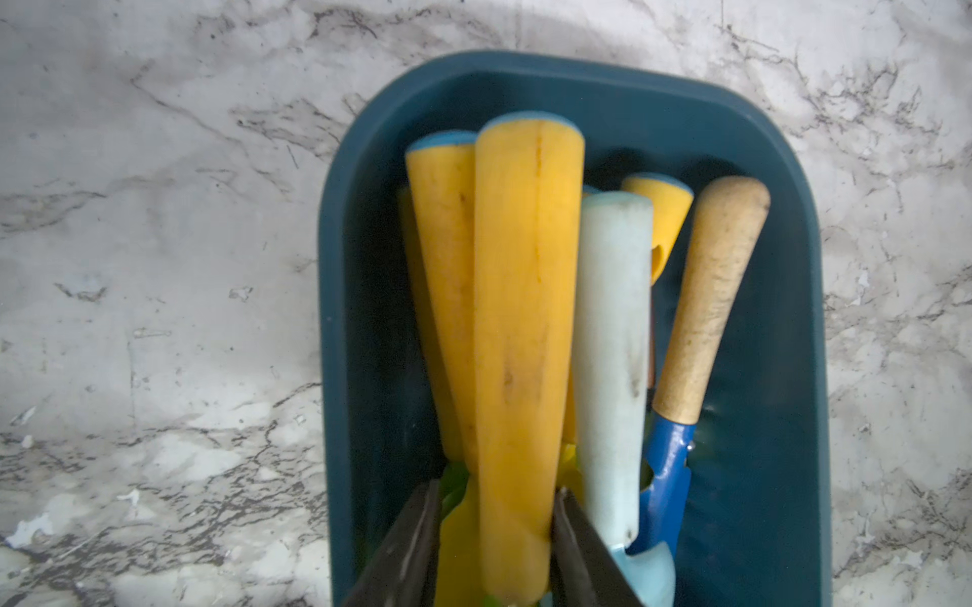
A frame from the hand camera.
How far in the gripper's pointing direction does the wooden handle at 710,300 lie beyond the fingertips in cm? Use a full sentence. Moving straight along its axis, the tool tip reaches the level of the wooden handle at 710,300 after 5 cm.
In 3D, how far are the fingertips from the storage box at 337,316 in cm? Use a full sentence. The storage box at 337,316 is located 6 cm from the end effector's fingertips.
What two moves in the plane at right angles to the fingers would put the TCP in line with the wooden handle at 710,300 in cm? Use a full sentence. In the wrist camera view, aligning the jaws with the wooden handle at 710,300 takes a move of 8 cm right and 3 cm up.
